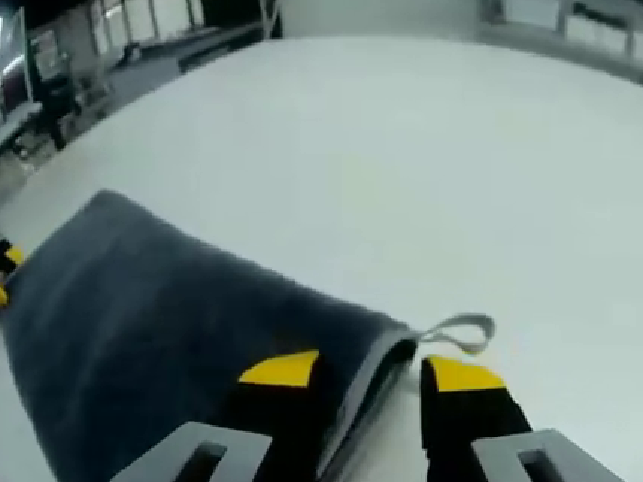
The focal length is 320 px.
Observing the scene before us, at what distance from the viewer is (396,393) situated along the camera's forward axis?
0.447 ft

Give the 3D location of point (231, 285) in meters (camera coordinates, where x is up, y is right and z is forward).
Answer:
(-0.023, -0.045, 0.154)

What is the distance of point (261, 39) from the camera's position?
2369mm

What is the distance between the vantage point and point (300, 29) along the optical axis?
2.33 meters

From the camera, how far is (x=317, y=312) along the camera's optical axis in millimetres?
130

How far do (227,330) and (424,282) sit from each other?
11.3 cm

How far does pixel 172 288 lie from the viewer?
164mm

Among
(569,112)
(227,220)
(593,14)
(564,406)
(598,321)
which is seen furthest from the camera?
(593,14)

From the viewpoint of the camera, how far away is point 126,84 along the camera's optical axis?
207.7 cm

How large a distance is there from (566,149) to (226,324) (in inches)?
13.87

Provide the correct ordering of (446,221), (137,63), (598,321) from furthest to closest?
(137,63), (446,221), (598,321)

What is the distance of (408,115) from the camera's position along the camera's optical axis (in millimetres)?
343

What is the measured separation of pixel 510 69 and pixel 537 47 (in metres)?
1.75

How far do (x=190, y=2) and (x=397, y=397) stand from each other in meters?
4.67

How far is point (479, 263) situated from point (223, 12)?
3.84 m

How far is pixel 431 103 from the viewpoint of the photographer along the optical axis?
0.36m

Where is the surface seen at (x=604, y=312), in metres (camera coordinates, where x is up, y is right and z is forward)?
(-0.050, 0.168, 0.131)

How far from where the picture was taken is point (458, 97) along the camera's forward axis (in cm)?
37.4

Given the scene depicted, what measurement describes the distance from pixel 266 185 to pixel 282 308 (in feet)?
0.53

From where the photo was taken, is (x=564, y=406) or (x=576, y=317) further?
(x=576, y=317)

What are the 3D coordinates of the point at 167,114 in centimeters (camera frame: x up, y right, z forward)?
(22.7, -29.6, 50.9)

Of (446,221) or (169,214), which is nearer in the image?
(446,221)

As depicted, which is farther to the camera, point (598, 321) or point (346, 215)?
point (346, 215)
